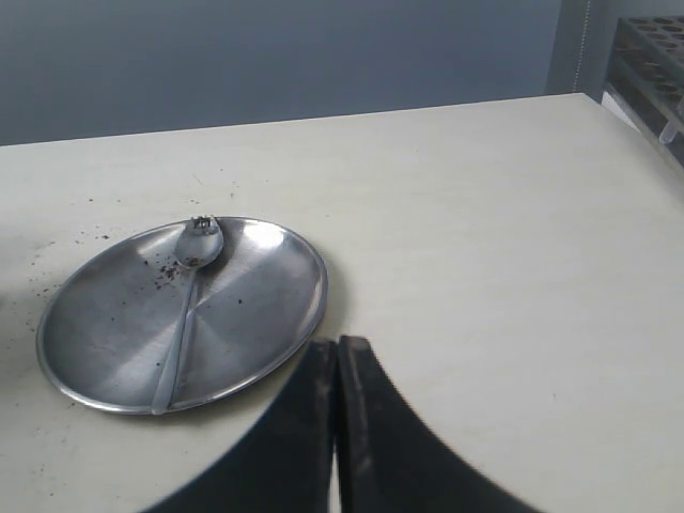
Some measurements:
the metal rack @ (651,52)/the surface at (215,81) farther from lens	The surface at (215,81).
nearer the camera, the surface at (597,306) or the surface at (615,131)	The surface at (597,306).
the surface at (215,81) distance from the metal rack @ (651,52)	0.589 m.
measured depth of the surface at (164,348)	0.368 m.
